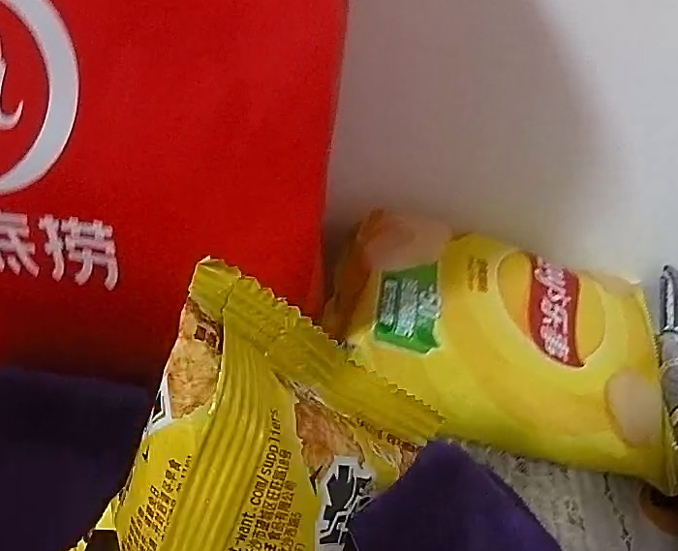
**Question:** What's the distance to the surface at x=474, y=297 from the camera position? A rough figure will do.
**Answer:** 26 cm

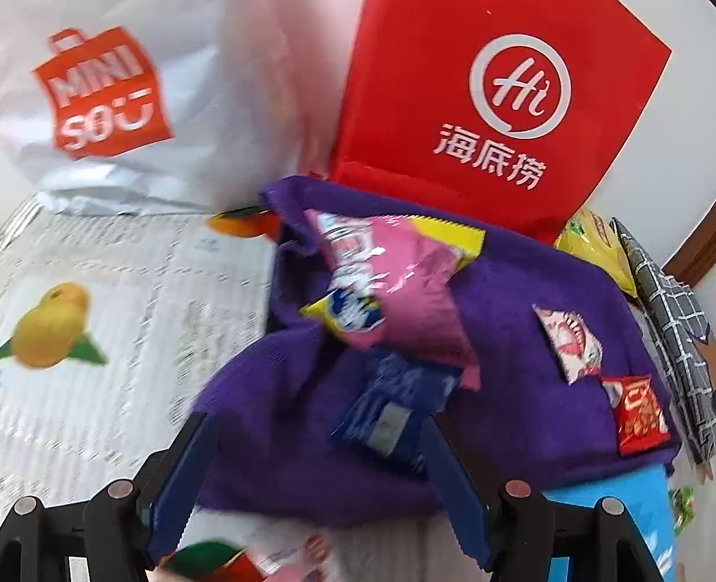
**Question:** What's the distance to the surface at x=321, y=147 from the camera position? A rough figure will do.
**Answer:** 33 cm

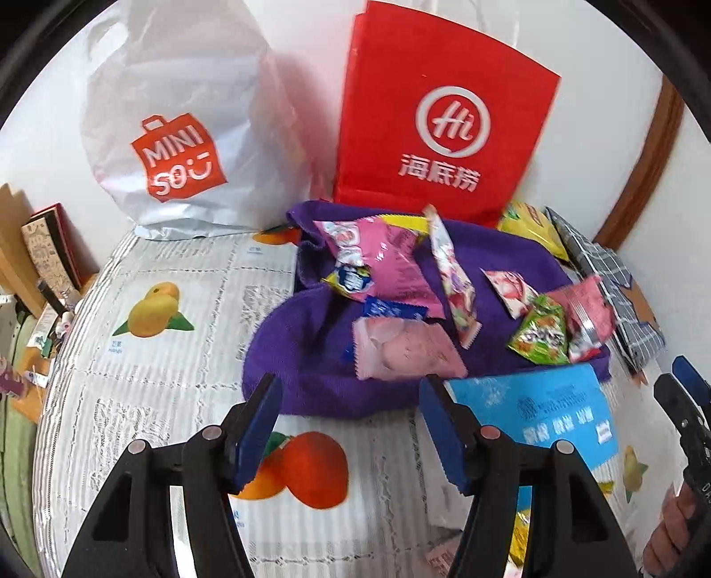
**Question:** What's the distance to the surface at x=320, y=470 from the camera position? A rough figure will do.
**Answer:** 15 cm

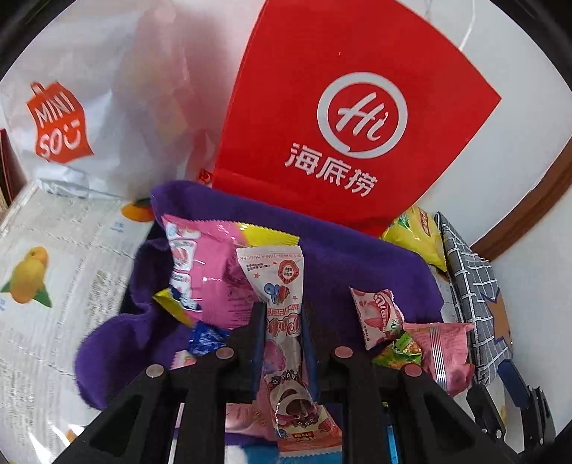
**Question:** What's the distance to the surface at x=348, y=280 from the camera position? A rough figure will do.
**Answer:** 25 cm

